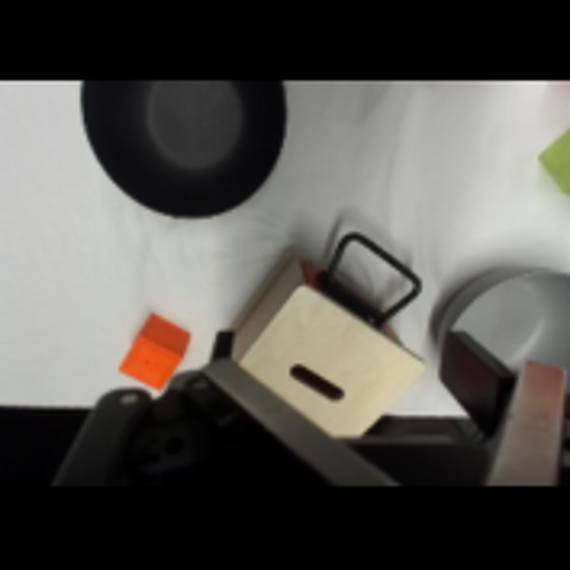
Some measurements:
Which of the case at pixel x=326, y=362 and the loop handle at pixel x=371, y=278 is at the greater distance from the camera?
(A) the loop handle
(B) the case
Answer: A
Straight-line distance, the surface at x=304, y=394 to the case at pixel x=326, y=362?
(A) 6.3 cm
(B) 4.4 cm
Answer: B
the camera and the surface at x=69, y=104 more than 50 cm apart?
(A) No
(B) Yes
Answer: A
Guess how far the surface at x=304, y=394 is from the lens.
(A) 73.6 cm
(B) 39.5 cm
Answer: B
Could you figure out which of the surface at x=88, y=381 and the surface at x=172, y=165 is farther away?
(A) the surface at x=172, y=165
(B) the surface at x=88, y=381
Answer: B
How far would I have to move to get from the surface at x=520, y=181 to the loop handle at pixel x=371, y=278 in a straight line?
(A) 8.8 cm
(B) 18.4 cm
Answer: B
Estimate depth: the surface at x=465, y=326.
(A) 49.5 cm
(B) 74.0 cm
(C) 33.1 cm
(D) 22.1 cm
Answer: A
